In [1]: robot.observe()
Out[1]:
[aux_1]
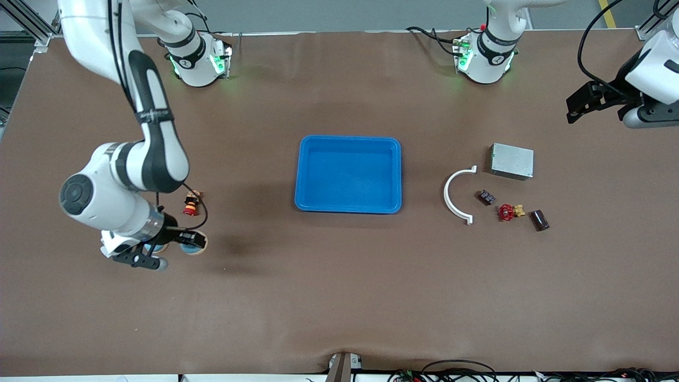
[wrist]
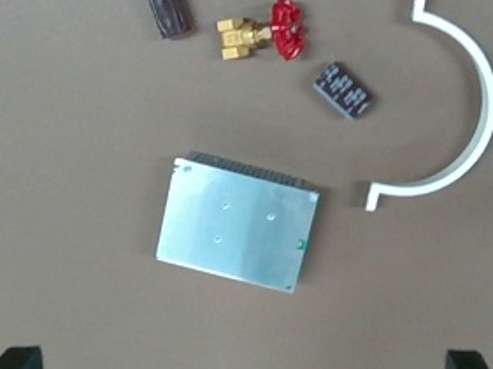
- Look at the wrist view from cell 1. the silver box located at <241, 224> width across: 133 millimetres
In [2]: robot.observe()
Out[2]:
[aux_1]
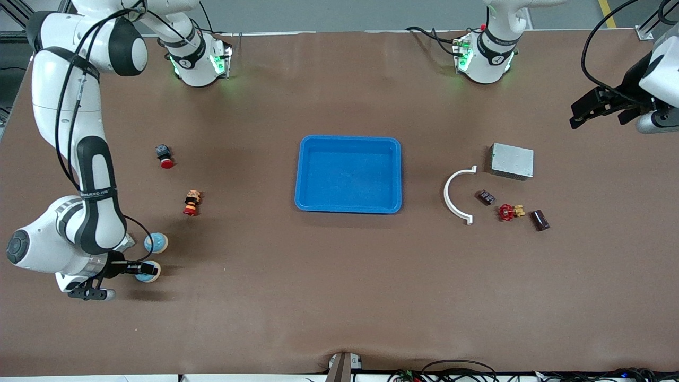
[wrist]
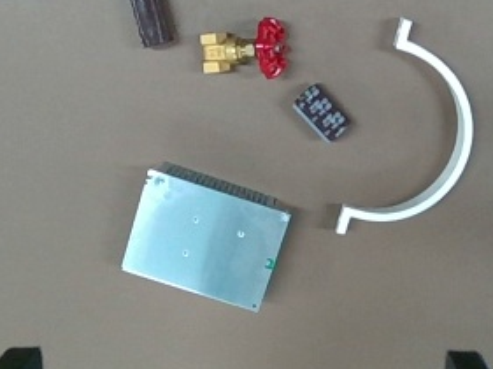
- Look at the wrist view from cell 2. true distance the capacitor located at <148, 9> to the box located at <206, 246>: 212 millimetres
